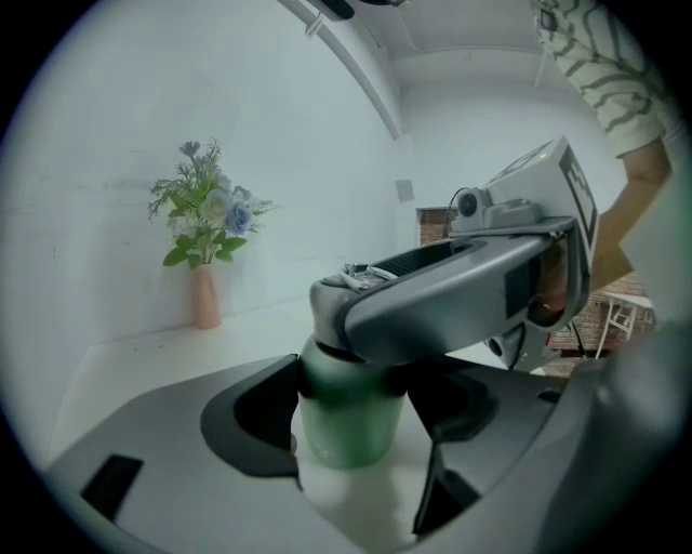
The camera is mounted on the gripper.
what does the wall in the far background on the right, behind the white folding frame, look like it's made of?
It looks like brick.
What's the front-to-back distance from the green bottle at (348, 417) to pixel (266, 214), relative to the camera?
31.3 cm
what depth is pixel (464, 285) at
4.2 cm
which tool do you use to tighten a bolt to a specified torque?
A torque wrench
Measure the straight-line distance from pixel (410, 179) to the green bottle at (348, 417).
168.8 cm
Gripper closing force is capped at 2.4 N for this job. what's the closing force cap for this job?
2.4 N
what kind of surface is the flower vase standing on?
It's standing on a plain white tabletop or counter.
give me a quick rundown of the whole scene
Grey and black gripper parts surround a green container on a white surface, with a second gripper-like device reaching in from the right. A vase of blue and white flowers stands at the left near a white wall. A person in a striped top is partly visible on the right.
